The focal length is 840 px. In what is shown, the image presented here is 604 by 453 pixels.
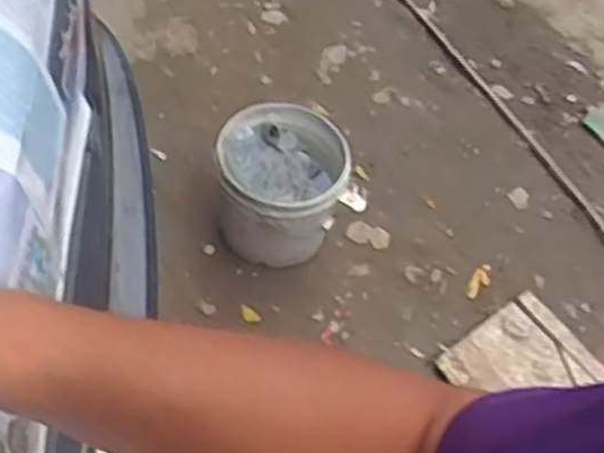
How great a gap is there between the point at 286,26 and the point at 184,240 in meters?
0.692

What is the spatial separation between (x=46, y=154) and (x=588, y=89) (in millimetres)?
1856

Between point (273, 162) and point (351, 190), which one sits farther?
point (351, 190)

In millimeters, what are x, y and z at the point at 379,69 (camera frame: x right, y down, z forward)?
(187, -385, 2094)

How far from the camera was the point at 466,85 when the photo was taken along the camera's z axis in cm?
210.5

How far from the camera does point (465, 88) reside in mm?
2099

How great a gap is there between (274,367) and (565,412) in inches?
5.09

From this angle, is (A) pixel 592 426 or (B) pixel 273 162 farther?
(B) pixel 273 162

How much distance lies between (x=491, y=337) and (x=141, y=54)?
1062 mm

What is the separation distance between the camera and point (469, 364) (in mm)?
1699

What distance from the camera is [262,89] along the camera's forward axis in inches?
79.91

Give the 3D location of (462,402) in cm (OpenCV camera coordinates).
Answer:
(8.0, 8.9, 42.8)

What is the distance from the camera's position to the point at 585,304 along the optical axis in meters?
1.798

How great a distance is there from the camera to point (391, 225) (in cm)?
184.2

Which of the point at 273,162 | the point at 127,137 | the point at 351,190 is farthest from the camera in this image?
the point at 351,190

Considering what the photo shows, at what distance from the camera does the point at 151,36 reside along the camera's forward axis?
2072mm

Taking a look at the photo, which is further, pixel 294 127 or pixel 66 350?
pixel 294 127

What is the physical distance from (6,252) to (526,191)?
1591 mm

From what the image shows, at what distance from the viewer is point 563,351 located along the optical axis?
173.8cm

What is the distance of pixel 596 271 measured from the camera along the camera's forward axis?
1.837 metres

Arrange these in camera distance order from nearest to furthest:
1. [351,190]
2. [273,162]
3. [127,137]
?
[127,137], [273,162], [351,190]

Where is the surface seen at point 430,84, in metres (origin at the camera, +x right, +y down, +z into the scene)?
(0.308, -0.345, 2.084)

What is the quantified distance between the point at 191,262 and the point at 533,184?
0.800 metres
